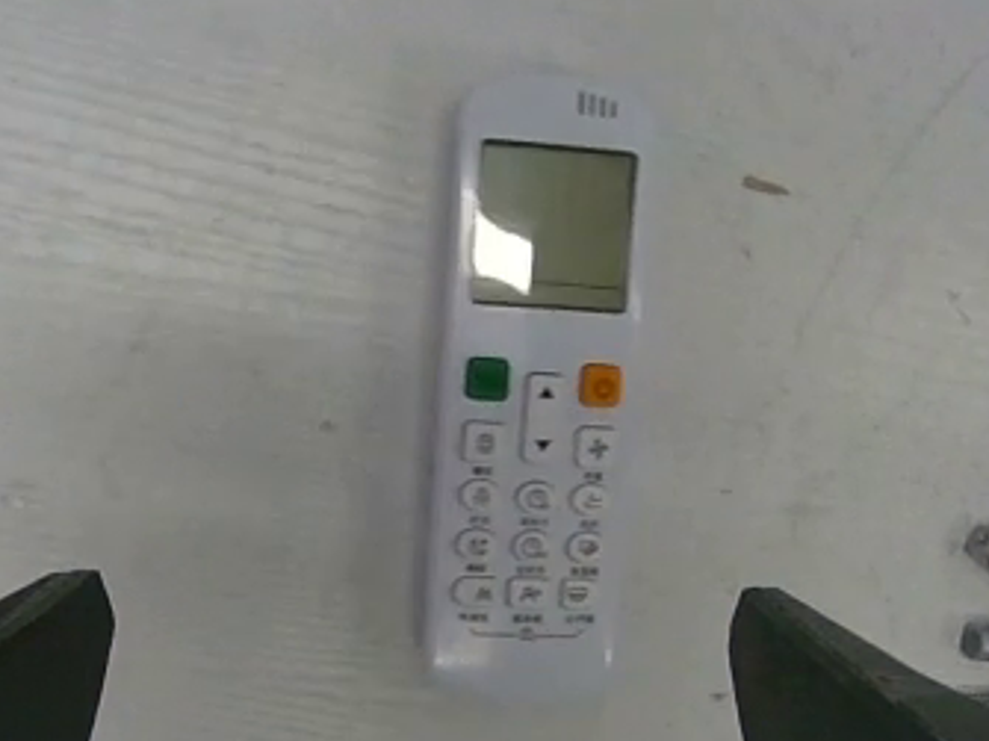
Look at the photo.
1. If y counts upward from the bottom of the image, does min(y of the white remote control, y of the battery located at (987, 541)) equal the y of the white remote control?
no
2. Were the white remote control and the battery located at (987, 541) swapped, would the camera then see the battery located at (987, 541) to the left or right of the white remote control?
left
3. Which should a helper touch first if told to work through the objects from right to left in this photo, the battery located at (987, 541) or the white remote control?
the battery
